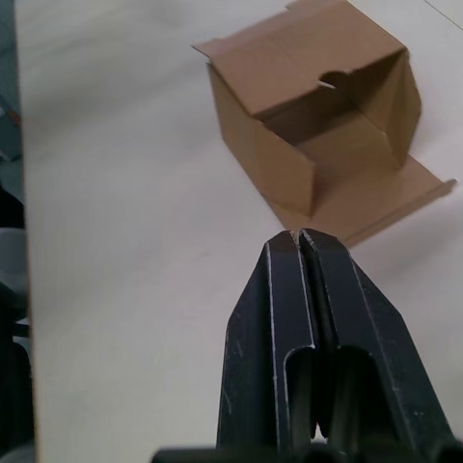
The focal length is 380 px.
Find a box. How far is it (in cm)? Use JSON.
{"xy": [304, 69], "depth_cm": 21.6}
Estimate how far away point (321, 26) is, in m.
0.233
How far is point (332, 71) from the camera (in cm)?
21.4
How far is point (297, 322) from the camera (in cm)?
6.2
